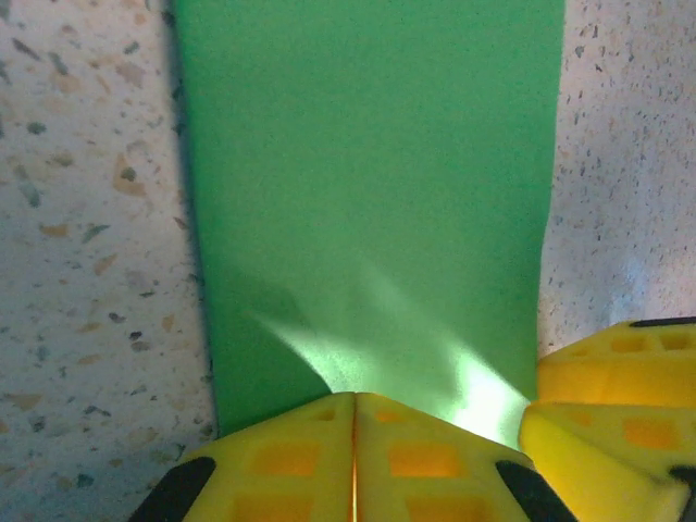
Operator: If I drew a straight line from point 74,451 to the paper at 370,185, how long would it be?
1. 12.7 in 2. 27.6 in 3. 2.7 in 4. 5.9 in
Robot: 3
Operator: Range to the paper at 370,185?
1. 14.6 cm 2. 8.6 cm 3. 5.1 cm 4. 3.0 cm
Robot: 2
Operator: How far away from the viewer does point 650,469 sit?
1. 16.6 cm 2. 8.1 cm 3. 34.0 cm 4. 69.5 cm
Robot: 2
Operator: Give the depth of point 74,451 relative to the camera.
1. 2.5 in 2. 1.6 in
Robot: 1
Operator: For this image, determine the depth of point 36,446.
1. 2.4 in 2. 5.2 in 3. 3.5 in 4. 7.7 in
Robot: 1
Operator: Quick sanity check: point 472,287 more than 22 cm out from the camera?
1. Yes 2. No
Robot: 2
